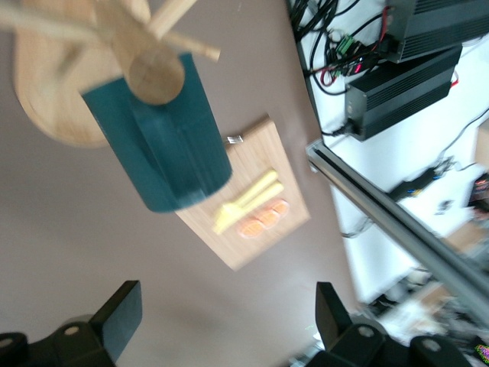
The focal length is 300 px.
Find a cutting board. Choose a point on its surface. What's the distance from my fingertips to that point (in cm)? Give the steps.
Where the fingertips would meet: pixel (228, 298), depth ≈ 16.4 cm
Cutting board: pixel (260, 153), depth ≈ 55.4 cm
Forward = object depth - fingertip depth = 55.4 - 16.4 = 39.0 cm
Right of the fingertips ≈ 3.6 cm
Down from the fingertips ≈ -12.5 cm
Distance = √(forward² + right² + down²) = √(39.0² + 3.6² + (-12.5)²) = 41.1 cm
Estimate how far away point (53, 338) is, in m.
0.101
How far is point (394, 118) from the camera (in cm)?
62.4
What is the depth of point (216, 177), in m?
0.179
